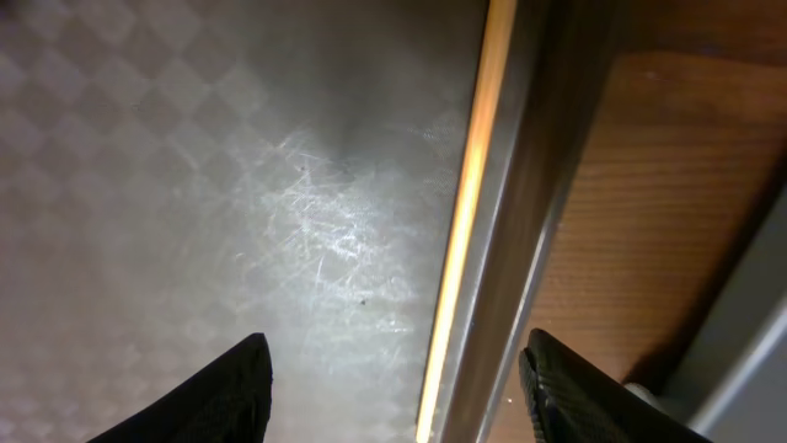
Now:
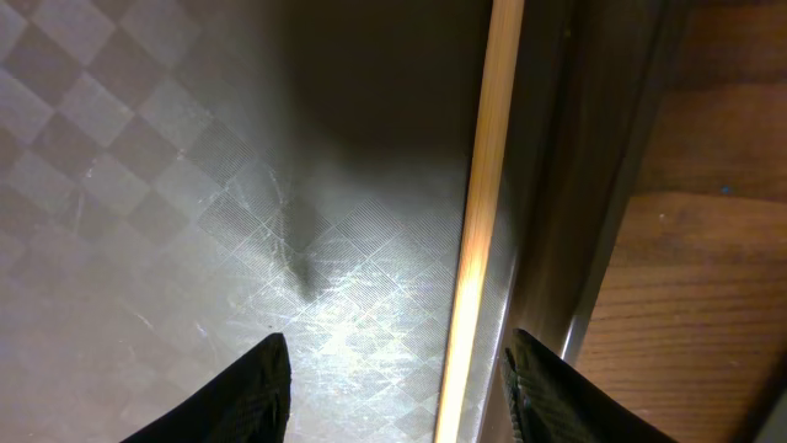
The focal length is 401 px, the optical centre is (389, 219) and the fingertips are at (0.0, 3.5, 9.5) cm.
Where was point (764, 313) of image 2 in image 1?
[733, 176]
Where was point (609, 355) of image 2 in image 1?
[595, 214]
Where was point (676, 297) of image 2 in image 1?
[660, 157]
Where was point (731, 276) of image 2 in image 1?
[707, 138]
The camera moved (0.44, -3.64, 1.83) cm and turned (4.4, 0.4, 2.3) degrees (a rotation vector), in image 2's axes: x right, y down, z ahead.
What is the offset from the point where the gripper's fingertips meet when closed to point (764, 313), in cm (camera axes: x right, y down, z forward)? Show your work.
Match in image 1: (733, 176)
Lens distortion: small
With the camera's turn undone = (733, 176) rotated by (-4.4, -0.4, -2.3) degrees = (725, 194)
Disparity in y = 194 - 313 = -119 px
Pixels from centre = 194 - 219 = -25 px
Depth = (focal length · move down - pixels from centre · move ahead) / disparity = (401 · (-3.64) - (-25) · 1.83) / (-119) = (-1459.64 - (-45.75)) / (-119) = -1413.89 / (-119) = 11.9 cm
Right of the camera ≈ 11.3 cm
Down from the camera ≈ 2.8 cm
From the fingertips = (right, down, depth) - fingertips = (11.3, 2.8, 11.9) - (0.0, 3.5, 9.5) = (11.3, -0.7, 2.4) cm
Would closing now pinch that exact spot? no
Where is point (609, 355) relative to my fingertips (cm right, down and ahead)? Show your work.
Match in image 1: (595, 214)
Lens distortion: small
With the camera's turn undone = (595, 214) rotated by (-4.4, -0.4, -2.3) degrees = (592, 237)
Disparity in y = 237 - 355 = -118 px
Pixels from centre = 237 - 219 = 18 px
Depth = (focal length · move down - pixels from centre · move ahead) / disparity = (401 · (-3.64) - 18 · 1.83) / (-118) = (-1459.64 - 32.94) / (-118) = -1492.58 / (-118) = 12.6 cm
Right of the camera = (x - centre x) · depth / focal length = (609 - 389) · 12.6 / 401 = 6.9 cm
Down from the camera = (y - centre y) · depth / focal length = (355 - 219) · 12.6 / 401 = 4.3 cm
From the fingertips = (right, down, depth) - fingertips = (6.9, 4.3, 12.6) - (0.0, 3.5, 9.5) = (6.9, 0.8, 3.1) cm
Would closing now pinch that exact spot? no
